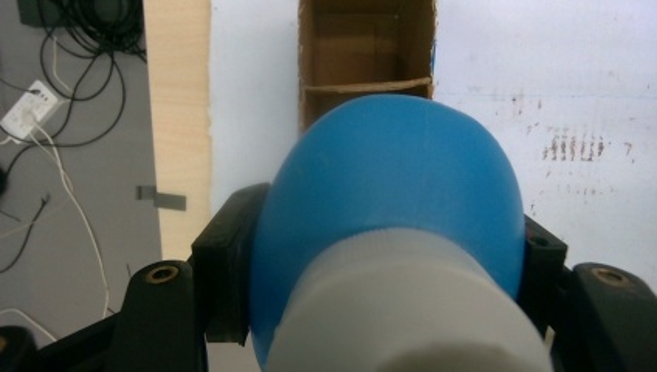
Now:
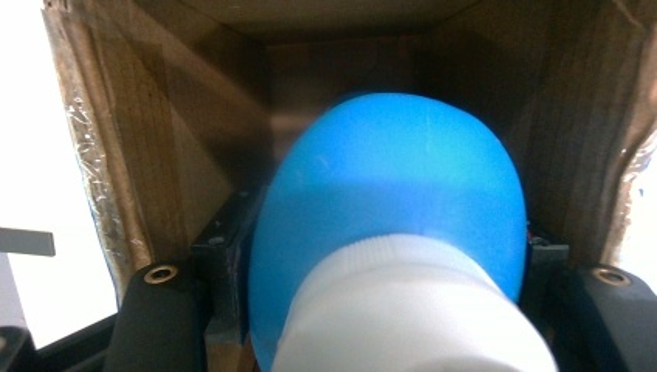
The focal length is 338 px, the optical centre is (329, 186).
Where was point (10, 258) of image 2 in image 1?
[159, 210]
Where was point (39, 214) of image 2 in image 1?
[180, 184]
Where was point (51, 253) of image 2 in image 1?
[183, 207]
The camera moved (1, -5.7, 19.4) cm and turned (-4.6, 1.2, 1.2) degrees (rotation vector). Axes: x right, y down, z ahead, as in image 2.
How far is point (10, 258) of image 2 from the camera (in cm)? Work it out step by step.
Match in image 1: (159, 210)
Lens distortion: small
Without the rotation = (159, 210) rotated by (4.6, -1.2, -1.2) degrees = (151, 187)
Disparity in x = 151 - 10 = 141 px
Pixels from centre = 151 - 329 = -178 px
Depth = (focal length * move right - pixels from centre * move ahead) / disparity = (338 * 1 - (-178) * 19.4) / 141 = (338 - (-3453.2)) / 141 = 3791.2 / 141 = 26.9 cm
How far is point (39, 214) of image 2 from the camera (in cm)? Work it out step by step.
Match in image 1: (180, 184)
Lens distortion: small
Without the rotation = (180, 184) rotated by (4.6, -1.2, -1.2) degrees = (171, 160)
Disparity in x = 171 - 39 = 132 px
Pixels from centre = 171 - 329 = -158 px
Depth = (focal length * move right - pixels from centre * move ahead) / disparity = (338 * 1 - (-158) * 19.4) / 132 = (338 - (-3065.2)) / 132 = 3403.2 / 132 = 25.8 cm
